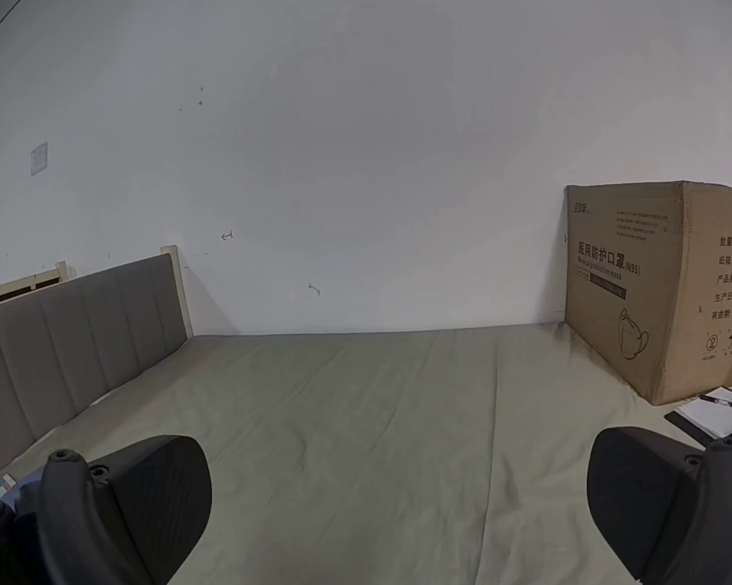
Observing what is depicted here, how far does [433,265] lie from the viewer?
3.730 ft

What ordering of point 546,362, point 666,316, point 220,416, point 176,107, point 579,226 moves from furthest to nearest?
1. point 176,107
2. point 579,226
3. point 546,362
4. point 220,416
5. point 666,316

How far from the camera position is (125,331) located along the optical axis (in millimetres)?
938

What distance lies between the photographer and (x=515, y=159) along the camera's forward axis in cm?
100.4

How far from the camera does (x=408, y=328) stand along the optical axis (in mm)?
1210

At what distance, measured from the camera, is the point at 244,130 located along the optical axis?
1102mm

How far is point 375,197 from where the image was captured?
3.627 ft

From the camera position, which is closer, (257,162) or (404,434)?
(404,434)

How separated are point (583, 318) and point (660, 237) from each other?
0.487m

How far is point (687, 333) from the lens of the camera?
19.40 inches

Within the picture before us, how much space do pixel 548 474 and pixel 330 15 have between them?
4.772 feet

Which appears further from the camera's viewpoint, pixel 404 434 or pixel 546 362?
pixel 546 362

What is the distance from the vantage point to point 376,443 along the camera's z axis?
613 mm

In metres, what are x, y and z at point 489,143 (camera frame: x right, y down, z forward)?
(0.407, -0.495, 1.004)

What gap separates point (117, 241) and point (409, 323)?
1363mm

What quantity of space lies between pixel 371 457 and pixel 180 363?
2.624 ft

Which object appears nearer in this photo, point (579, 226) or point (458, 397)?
point (458, 397)

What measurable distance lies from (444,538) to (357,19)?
1.425 metres

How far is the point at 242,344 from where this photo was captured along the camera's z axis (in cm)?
118.6

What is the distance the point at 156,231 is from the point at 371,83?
104.5 cm

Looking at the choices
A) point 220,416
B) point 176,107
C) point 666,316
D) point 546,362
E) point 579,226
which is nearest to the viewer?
point 666,316

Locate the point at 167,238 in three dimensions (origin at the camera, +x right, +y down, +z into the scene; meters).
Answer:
(-0.835, -0.213, 1.258)

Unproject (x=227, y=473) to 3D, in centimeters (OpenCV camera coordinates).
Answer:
(-26.0, 33.5, 54.3)
